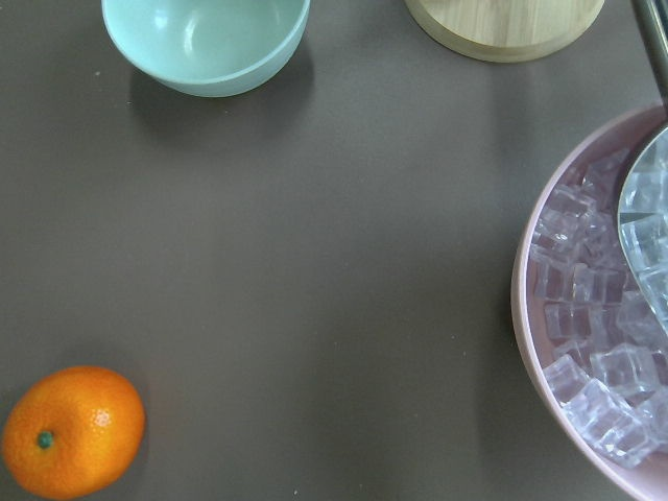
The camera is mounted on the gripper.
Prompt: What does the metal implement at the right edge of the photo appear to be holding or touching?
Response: Clear, ice-like cubes

Prompt: camera to the surface at (x=266, y=192) distance pls
No need to be exact. Use a full sentence.
Response: The surface at (x=266, y=192) lies at roughly 337mm from the camera.

Prompt: So how much further back is the surface at (x=602, y=102) than the orange at (x=74, y=430), then? No need to be exact. Use a full sentence.
Response: The difference in camera distance, the surface at (x=602, y=102) minus the orange at (x=74, y=430), is 69mm.

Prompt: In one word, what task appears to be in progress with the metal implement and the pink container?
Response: Scooping

Prompt: What's the length of the vector from the surface at (x=291, y=65) to the orange at (x=74, y=430)? No need to be exact. Use a full sentence.
Response: The surface at (x=291, y=65) and the orange at (x=74, y=430) sit about 276mm from each other.

Prompt: If you measured from the camera, would the surface at (x=616, y=371) or the surface at (x=506, y=353) be closer? Use a full sentence.
Response: Checking the surface at (x=616, y=371) against the surface at (x=506, y=353), the one with less depth is the surface at (x=616, y=371).

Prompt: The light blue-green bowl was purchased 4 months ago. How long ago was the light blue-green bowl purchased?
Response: 4 months ago

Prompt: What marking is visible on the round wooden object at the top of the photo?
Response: Wood grain lines

